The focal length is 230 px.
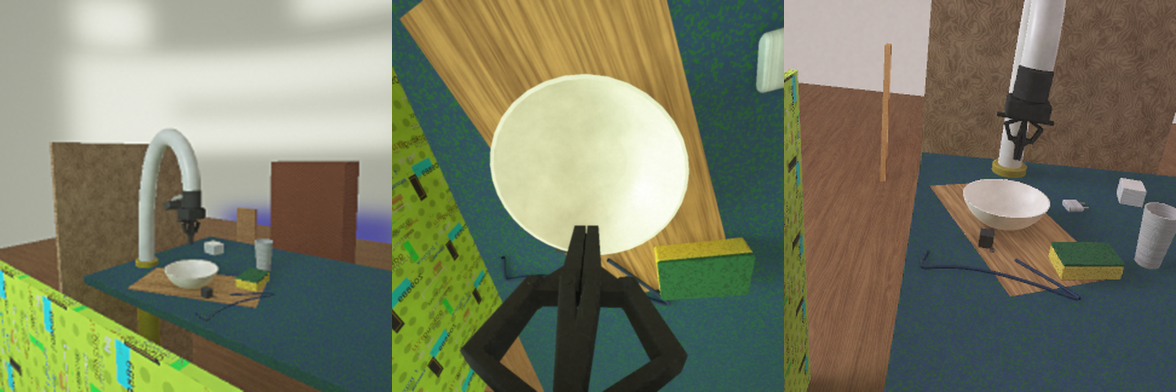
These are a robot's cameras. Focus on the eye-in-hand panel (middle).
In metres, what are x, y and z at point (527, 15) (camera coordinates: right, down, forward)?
(-0.051, -0.152, 0.199)

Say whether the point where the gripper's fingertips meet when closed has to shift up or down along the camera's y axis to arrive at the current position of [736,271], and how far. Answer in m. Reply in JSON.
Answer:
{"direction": "down", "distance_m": 0.071}

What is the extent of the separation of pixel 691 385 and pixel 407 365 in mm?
684

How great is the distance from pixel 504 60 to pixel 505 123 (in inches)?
2.74

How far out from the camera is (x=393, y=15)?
0.21m

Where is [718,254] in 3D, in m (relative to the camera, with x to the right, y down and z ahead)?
(0.160, 0.071, 0.276)

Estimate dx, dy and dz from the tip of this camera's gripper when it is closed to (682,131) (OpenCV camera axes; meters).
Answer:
(0.097, -0.087, 0.093)

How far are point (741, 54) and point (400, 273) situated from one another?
0.77 m

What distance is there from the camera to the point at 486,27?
0.21m

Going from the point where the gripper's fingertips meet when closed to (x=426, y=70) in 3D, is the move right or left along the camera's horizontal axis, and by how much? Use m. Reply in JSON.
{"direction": "left", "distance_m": 0.154}

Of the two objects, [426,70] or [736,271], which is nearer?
[426,70]

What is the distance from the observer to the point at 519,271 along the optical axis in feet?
1.21

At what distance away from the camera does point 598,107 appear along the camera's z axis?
216 mm

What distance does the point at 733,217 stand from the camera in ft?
0.91

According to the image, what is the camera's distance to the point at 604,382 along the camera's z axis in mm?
544

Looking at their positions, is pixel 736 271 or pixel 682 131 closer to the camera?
pixel 682 131

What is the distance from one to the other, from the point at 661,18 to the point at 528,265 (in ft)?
1.11

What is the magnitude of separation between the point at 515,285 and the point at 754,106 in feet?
1.31

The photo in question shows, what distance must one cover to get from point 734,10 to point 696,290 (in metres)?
0.30

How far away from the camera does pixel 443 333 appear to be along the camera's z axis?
712 millimetres

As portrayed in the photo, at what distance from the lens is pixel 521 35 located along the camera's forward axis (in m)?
0.21

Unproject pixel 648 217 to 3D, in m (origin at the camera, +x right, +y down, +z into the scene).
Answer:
(0.065, 0.022, 0.245)

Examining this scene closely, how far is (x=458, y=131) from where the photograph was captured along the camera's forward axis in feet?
0.85
